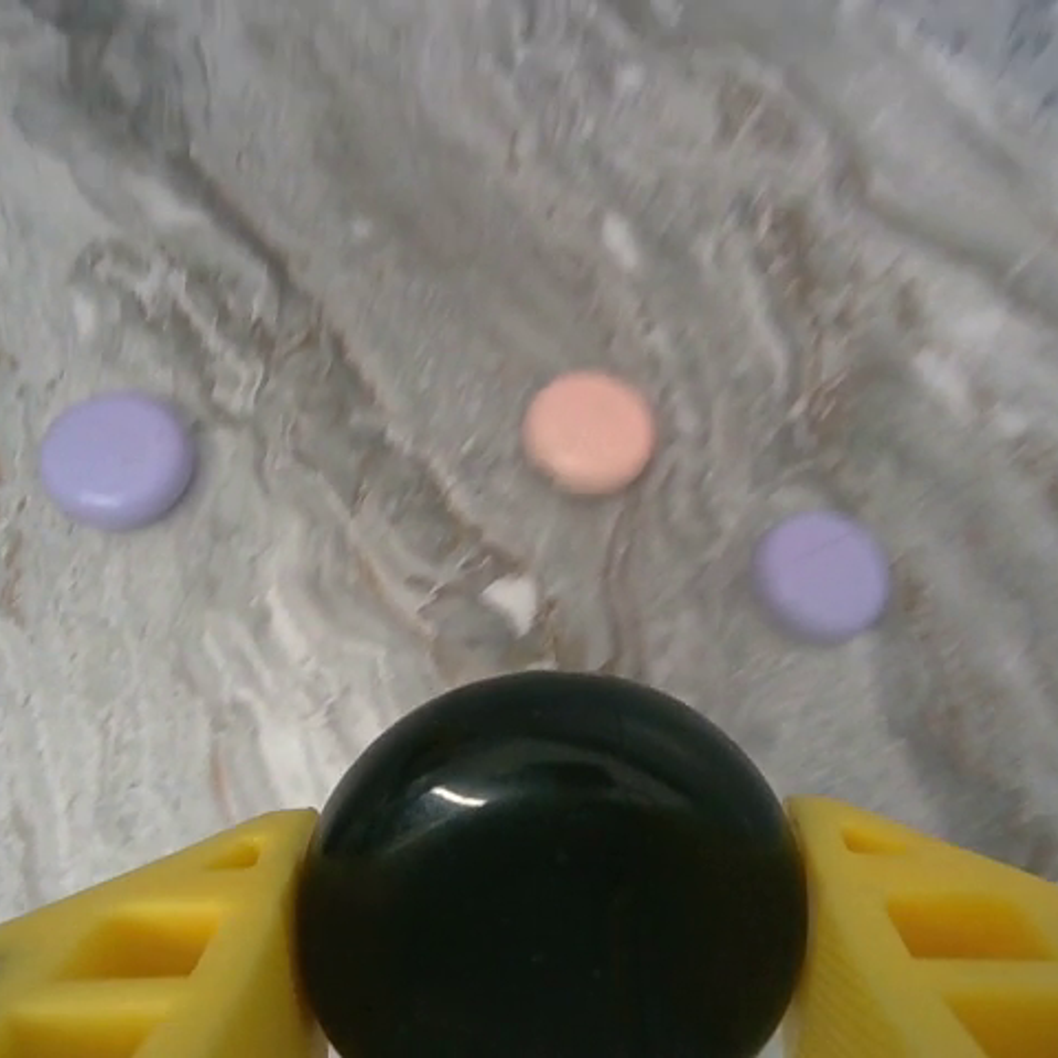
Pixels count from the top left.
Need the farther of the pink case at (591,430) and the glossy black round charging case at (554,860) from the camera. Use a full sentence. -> Between the pink case at (591,430) and the glossy black round charging case at (554,860), the one lying at greater depth is the pink case.
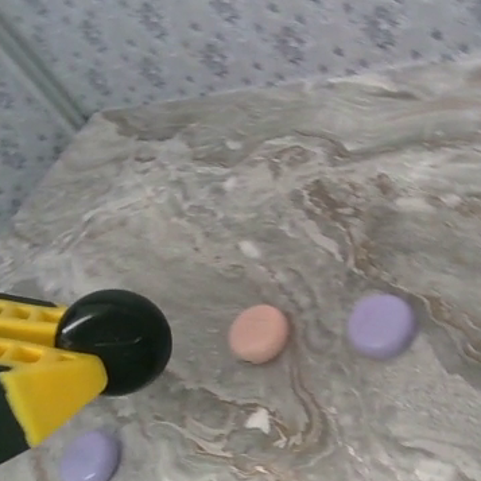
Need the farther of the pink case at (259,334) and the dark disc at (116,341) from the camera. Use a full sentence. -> Between the pink case at (259,334) and the dark disc at (116,341), the one lying at greater depth is the pink case.
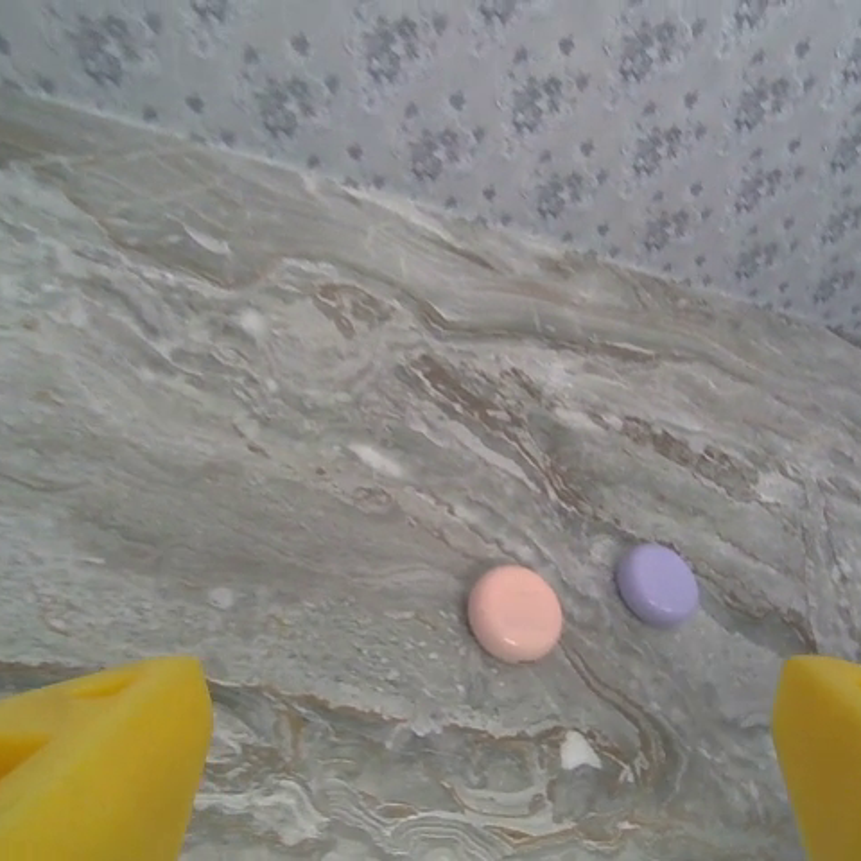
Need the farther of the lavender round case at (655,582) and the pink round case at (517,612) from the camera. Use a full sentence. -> Between the lavender round case at (655,582) and the pink round case at (517,612), the one lying at greater depth is the lavender round case.
